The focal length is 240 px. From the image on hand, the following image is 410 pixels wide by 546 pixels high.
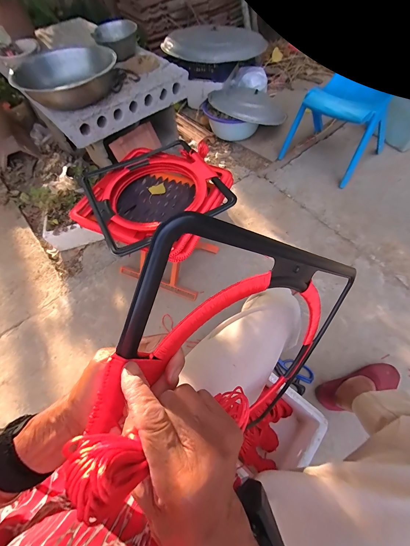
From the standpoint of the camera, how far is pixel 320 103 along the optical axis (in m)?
1.012

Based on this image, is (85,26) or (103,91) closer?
(103,91)

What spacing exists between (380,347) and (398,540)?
607 mm

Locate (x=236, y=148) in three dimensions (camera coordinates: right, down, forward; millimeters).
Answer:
(178, -709, 1337)

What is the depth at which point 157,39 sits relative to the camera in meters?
1.727

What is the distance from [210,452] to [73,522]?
0.144 metres

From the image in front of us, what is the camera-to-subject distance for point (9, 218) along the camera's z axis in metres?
1.118

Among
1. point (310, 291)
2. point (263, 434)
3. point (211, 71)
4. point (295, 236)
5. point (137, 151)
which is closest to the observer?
point (310, 291)

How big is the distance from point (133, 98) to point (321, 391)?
42.37 inches

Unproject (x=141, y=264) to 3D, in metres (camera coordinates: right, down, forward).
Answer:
(-0.235, -0.030, 0.870)

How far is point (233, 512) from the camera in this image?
0.586 ft

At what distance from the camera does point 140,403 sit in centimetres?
16.1

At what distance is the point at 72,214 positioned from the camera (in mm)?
599

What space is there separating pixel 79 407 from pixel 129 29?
1216 mm

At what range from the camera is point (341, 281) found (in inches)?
33.03

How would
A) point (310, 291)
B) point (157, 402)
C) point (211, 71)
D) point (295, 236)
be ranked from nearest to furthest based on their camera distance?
1. point (157, 402)
2. point (310, 291)
3. point (295, 236)
4. point (211, 71)

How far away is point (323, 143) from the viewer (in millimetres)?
1269

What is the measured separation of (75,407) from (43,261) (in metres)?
0.953

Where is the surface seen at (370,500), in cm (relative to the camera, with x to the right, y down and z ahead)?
(19.1, 26.2, 27.2)

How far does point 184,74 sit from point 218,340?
95.3 cm

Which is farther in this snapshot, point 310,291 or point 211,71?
point 211,71

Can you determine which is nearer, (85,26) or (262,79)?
(85,26)

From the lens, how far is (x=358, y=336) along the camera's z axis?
75.5cm
